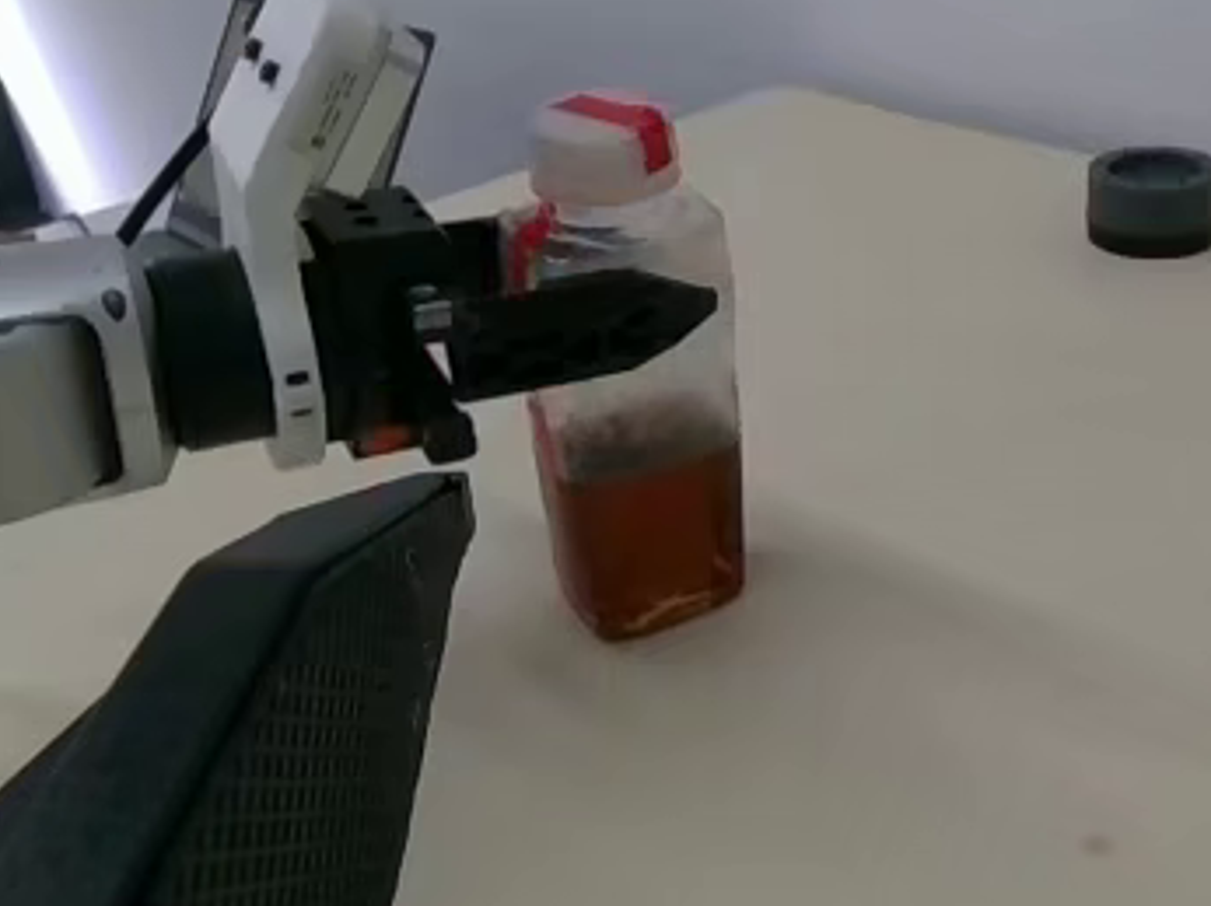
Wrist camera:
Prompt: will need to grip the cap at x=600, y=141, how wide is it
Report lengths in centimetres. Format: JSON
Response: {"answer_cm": 3.5}

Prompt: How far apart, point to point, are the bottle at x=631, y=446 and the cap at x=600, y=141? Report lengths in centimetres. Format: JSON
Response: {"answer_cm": 8.3}

